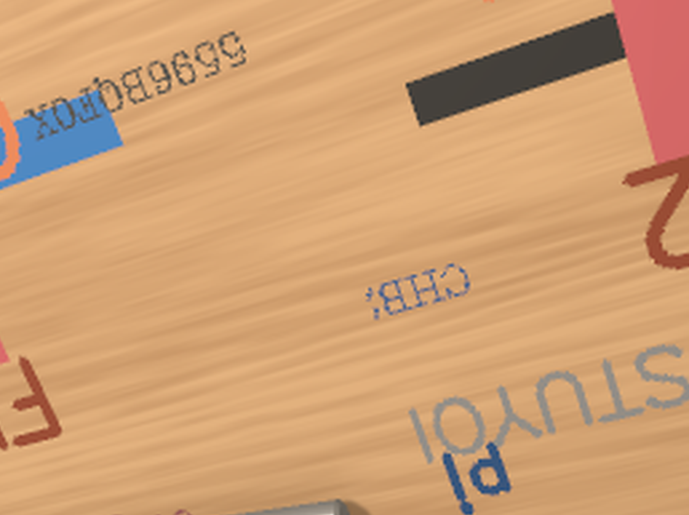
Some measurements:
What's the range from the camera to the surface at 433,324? Around 14.2 cm
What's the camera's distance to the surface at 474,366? Around 14.2 cm
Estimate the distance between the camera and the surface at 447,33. Around 13.1 cm
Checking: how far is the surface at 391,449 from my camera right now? Around 14.9 cm
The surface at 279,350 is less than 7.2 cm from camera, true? No
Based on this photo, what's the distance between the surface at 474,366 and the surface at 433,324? Around 0.8 cm
